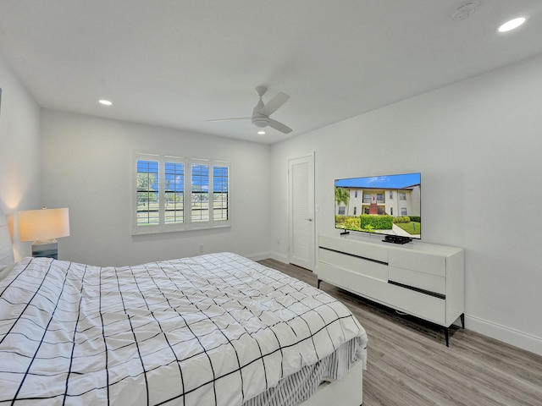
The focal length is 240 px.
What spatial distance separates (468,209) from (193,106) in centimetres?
346

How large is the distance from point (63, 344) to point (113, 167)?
3.20 meters

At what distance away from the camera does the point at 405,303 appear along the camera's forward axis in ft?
8.25

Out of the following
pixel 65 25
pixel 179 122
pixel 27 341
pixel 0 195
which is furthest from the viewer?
pixel 179 122

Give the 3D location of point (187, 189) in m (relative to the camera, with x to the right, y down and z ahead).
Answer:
(-1.52, -0.26, 4.31)

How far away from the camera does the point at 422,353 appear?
2088mm

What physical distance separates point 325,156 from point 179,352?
364 cm

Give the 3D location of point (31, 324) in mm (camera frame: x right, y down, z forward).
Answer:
(-1110, 564, 1095)

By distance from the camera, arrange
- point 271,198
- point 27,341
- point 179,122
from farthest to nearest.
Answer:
point 271,198, point 179,122, point 27,341

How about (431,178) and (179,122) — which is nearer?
(431,178)

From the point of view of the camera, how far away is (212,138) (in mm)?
4574

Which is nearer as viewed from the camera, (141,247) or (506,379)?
(506,379)

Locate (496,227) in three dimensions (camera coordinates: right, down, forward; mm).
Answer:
(2208, 236, 2309)

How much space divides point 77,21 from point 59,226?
6.47 feet

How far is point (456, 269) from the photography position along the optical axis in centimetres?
234

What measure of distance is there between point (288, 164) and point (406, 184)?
250cm

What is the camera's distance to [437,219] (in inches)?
107

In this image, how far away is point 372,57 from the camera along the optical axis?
2.09m

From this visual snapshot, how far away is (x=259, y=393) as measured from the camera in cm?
108

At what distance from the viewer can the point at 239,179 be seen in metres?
4.91

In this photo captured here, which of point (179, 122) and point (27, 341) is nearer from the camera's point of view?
point (27, 341)

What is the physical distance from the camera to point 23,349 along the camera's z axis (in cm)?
94

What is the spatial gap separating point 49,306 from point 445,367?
284cm
